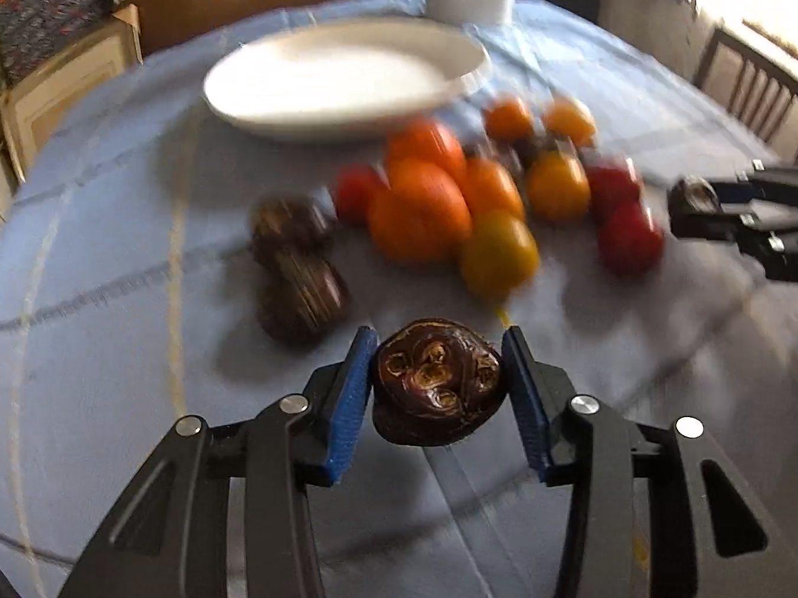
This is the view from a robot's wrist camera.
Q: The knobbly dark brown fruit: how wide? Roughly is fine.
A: The physical width of the knobbly dark brown fruit comes out to 4 cm.
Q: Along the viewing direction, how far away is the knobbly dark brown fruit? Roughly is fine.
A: The distance from the camera to the knobbly dark brown fruit comes out to 10 cm.
